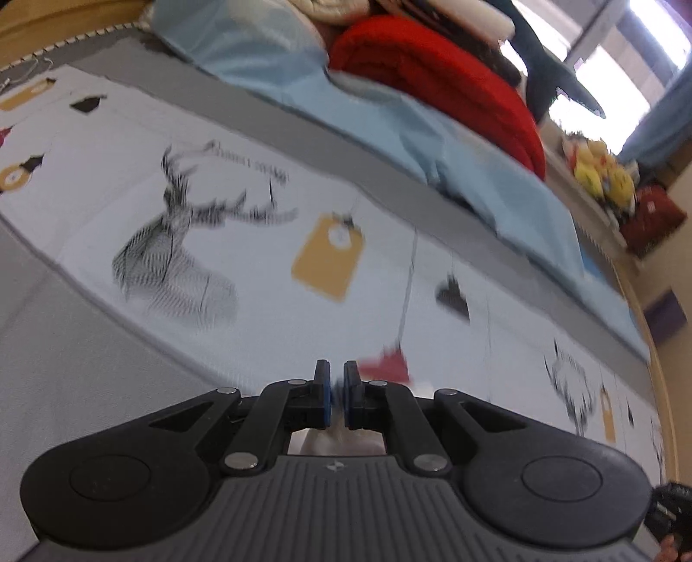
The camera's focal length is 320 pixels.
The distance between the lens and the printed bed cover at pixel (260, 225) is 32.7 centimetres.
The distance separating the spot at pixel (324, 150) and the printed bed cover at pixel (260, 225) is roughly 22.5 centimetres.
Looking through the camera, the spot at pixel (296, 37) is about 49.2 centimetres away.
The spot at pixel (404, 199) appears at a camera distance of 49.5 centimetres.
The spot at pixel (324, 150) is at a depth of 47.9 centimetres.
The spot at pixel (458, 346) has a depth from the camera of 35.5 centimetres.
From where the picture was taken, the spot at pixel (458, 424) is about 7.6 centimetres away.
